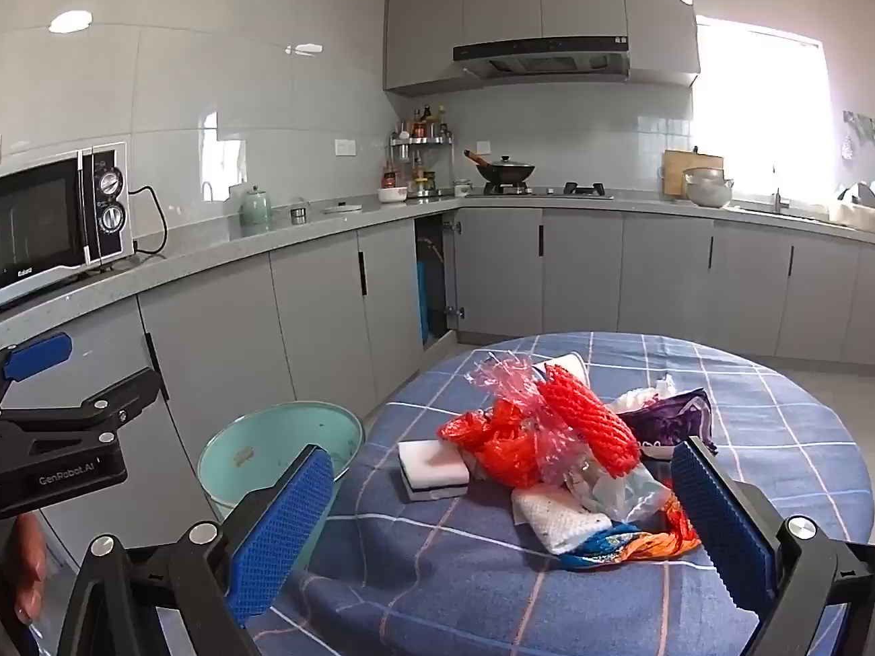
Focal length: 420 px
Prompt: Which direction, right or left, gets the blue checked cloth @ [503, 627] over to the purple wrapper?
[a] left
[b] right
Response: b

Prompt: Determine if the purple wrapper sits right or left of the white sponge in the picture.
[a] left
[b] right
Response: b

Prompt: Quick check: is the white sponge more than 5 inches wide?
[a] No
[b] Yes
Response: a

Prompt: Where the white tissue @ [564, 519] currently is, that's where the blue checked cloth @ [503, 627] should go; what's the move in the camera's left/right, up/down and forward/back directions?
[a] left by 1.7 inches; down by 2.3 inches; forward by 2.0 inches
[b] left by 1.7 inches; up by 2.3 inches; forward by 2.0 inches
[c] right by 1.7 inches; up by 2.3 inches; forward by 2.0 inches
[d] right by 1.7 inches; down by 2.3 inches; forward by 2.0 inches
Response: c

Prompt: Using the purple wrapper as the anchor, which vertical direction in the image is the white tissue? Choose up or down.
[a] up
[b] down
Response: b

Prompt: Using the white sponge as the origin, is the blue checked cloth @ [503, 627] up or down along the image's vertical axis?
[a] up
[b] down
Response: b

